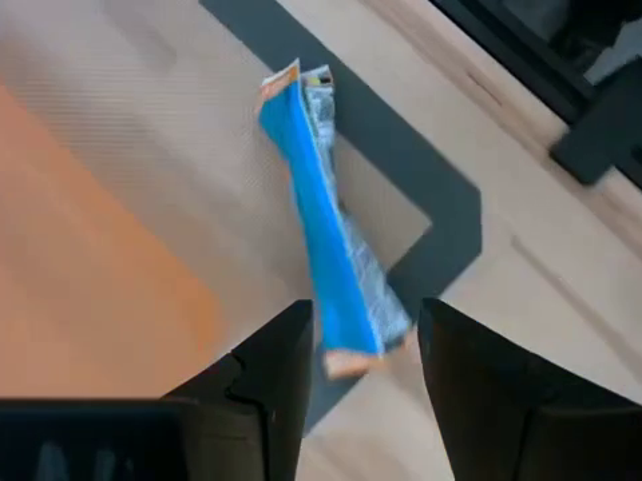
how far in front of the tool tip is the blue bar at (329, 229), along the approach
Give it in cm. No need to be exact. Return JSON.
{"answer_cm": 8}

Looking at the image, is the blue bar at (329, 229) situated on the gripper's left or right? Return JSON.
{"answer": "left"}

